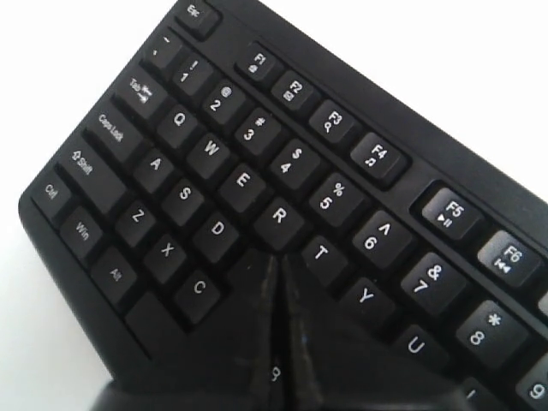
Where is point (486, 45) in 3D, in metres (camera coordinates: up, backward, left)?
(0.052, -0.157, -0.078)

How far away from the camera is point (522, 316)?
117 millimetres

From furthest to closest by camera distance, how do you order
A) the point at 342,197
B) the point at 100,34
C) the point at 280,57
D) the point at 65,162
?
1. the point at 100,34
2. the point at 65,162
3. the point at 280,57
4. the point at 342,197

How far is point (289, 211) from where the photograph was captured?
143 millimetres

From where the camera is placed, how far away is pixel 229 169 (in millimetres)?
156

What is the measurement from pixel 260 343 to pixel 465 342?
2.99 inches

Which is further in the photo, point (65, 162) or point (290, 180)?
point (65, 162)

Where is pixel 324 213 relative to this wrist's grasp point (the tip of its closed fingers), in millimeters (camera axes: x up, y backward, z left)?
(25, -19, -15)

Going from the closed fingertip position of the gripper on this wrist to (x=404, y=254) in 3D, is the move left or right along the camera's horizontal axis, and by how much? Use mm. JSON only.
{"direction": "right", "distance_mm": 38}

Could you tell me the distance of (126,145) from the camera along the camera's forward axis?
0.562 feet

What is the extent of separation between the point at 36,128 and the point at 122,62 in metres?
0.055

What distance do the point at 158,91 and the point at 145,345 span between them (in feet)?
0.320

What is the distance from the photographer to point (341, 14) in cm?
17.7

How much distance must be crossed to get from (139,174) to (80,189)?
1.17 inches

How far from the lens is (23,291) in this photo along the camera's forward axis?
0.636 ft

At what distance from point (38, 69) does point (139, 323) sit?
0.148 metres

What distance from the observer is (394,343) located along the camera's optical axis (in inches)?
4.92

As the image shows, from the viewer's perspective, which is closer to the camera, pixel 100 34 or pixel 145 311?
pixel 145 311

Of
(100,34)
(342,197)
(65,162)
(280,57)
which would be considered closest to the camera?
(342,197)

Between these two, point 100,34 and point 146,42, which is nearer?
point 146,42

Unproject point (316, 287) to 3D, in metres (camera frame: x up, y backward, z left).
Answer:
(-0.022, -0.095, -0.010)

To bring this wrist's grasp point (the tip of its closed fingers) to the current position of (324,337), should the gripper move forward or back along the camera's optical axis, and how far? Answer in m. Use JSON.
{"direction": "back", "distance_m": 0.047}

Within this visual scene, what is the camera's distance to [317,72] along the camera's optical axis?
0.153 meters

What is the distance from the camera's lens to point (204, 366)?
61 mm

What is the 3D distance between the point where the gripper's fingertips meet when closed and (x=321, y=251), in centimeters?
2.6

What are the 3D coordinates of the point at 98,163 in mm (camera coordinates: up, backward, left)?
(10, -174, 72)

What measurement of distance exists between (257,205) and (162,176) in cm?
4.1
